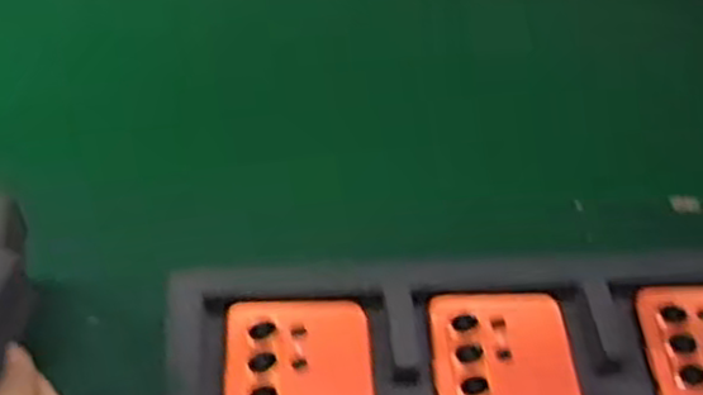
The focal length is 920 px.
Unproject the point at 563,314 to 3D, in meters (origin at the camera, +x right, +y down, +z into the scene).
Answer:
(0.123, 0.068, 0.527)

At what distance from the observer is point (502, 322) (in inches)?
20.30

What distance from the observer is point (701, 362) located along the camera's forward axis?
0.509 m

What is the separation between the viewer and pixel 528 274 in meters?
0.530

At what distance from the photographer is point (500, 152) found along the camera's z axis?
103.0 centimetres

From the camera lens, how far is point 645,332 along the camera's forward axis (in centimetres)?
52.8

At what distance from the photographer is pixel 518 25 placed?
0.982m

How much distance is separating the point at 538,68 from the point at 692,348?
51.9 cm

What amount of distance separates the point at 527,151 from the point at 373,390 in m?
0.574

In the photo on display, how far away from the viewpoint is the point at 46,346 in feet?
1.790

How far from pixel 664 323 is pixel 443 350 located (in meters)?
0.132

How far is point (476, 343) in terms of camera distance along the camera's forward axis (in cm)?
50.9

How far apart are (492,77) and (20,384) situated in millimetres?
713

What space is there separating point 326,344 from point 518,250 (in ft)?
1.910

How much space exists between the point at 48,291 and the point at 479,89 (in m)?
0.613

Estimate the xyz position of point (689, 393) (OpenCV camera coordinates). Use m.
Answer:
(0.188, 0.109, 0.502)

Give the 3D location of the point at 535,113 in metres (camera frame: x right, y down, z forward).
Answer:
(0.198, -0.090, 0.991)

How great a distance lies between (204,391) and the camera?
0.473 meters

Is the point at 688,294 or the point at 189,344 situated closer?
the point at 189,344
